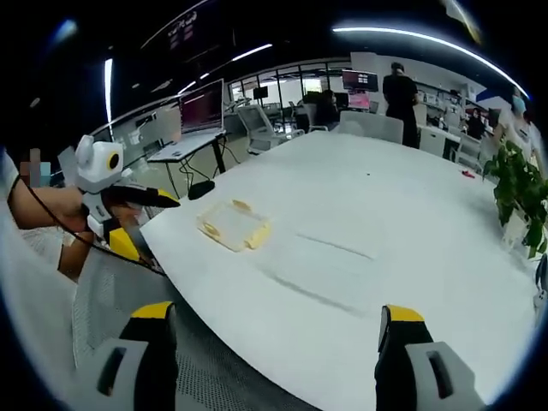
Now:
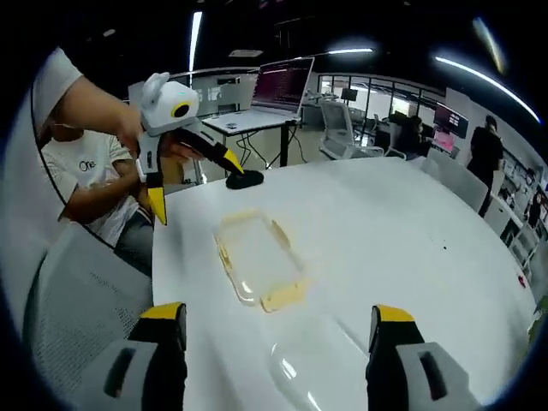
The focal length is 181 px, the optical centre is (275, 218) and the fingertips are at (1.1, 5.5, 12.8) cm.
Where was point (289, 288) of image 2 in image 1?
[261, 229]
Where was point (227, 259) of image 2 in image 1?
[214, 231]
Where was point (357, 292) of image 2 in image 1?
[311, 218]
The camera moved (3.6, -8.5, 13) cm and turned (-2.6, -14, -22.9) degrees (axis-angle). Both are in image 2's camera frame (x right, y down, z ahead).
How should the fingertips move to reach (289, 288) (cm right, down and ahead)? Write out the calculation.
In image 1: (261, 229)
Lens distortion: small
Without the rotation = (261, 229) rotated by (2.6, 14, 22.9) degrees = (303, 223)
Parallax in y = 223 - 288 = -65 px
Pixels from centre = 223 - 218 = 5 px
Depth = (focal length * move down - pixels from centre * move ahead) / parallax = (181 * (-8.5) - 5 * 13) / (-65) = (-1538.5 - 65) / (-65) = -1603.5 / (-65) = 24.7 cm
Right of the camera ≈ 2.1 cm
Down from the camera ≈ 10.0 cm
From the fingertips = (right, down, depth) - fingertips = (2.1, 10.0, 24.7) - (1.1, 5.5, 12.8) = (1.0, 4.5, 11.9) cm
Is that point where the fingertips would close? no
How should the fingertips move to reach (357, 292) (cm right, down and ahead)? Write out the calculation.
In image 1: (311, 218)
Lens distortion: too large to triangulate
Estimated depth ≈ 23.6 cm
Right of the camera ≈ 12.4 cm
Down from the camera ≈ 11.1 cm
From the fingertips = (right, down, depth) - fingertips = (12.4, 11.1, 23.6) - (1.1, 5.5, 12.8) = (11.3, 5.6, 10.8) cm
Is that point where the fingertips would close? no
